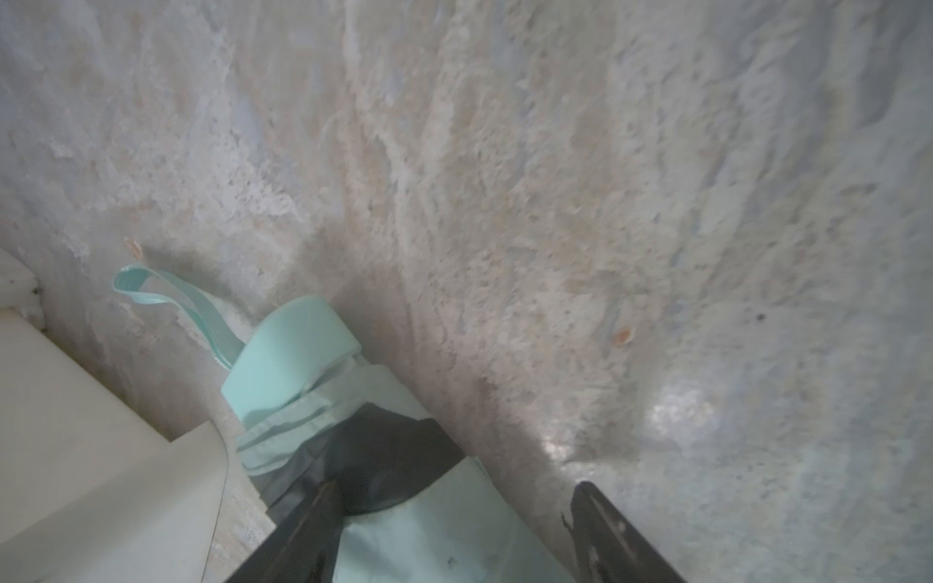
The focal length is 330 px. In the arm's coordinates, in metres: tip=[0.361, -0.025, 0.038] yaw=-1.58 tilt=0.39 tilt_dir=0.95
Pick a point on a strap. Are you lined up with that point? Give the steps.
Strap: at (131, 276)
Going straight down, the gripper lands at: (475, 446)
Error right in the picture ≈ -0.162 m
Error up in the picture ≈ 0.049 m
Picture right, in the arm's axes = (cos(yaw), sin(yaw)) = (cos(-1.58), sin(-1.58)) = (-0.009, -1.000)
Picture up, in the arm's axes = (-sin(yaw), cos(yaw)) = (1.000, -0.009)
Move = error right × picture right + error up × picture up = -0.162 × (-0.009, -1.000) + 0.049 × (1.000, -0.009) = (0.050, 0.162) m
Target = tip + move = (0.361, -0.025) + (0.050, 0.162) = (0.411, 0.137) m
Length of the move = √(0.050² + 0.162²) = 0.170 m
Lined up (within 0.02 m)? 0.170 ≥ 0.02, so no
